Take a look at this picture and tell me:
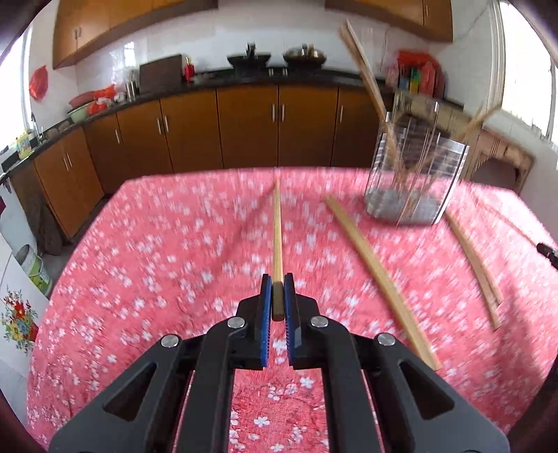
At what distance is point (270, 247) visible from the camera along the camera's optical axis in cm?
23.5

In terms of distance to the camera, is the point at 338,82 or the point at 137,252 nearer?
the point at 137,252

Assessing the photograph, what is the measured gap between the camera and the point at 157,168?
1334 millimetres

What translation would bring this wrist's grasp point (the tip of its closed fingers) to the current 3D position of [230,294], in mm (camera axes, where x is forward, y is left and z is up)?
(58, 44, -28)

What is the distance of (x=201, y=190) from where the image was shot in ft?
1.06

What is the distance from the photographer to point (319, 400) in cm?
11.7

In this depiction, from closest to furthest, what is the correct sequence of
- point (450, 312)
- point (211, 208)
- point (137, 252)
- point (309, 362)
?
1. point (309, 362)
2. point (450, 312)
3. point (137, 252)
4. point (211, 208)

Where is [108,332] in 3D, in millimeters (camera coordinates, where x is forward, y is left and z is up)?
(140, 164, -102)

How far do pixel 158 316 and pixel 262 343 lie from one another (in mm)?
146

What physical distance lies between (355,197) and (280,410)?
0.29 meters

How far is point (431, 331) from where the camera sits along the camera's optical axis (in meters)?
0.15

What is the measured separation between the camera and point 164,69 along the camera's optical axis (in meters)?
1.23

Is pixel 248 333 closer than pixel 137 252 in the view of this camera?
Yes

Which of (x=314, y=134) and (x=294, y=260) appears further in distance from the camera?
(x=314, y=134)

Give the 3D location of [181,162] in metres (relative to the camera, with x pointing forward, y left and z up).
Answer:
(1.331, 0.667, 0.443)

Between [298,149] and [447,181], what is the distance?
122.2 centimetres

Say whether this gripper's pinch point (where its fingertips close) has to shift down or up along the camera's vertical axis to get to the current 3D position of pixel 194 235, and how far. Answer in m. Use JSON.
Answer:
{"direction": "up", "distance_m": 0.024}

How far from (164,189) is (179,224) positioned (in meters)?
0.11

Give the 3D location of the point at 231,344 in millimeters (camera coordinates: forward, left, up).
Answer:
(67, 17, -42)

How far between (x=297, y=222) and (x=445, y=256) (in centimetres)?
20.7

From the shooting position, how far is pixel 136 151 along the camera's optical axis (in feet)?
4.00

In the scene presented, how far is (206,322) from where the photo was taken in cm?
16.4

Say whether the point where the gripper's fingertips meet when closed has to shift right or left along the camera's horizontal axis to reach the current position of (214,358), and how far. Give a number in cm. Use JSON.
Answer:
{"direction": "left", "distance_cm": 2.0}

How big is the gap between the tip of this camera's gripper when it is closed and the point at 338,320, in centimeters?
8.0

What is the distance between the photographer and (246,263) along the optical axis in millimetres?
218

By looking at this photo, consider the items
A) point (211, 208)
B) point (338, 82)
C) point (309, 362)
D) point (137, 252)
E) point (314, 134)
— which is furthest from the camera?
point (314, 134)

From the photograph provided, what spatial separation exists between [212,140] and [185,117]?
0.784 ft
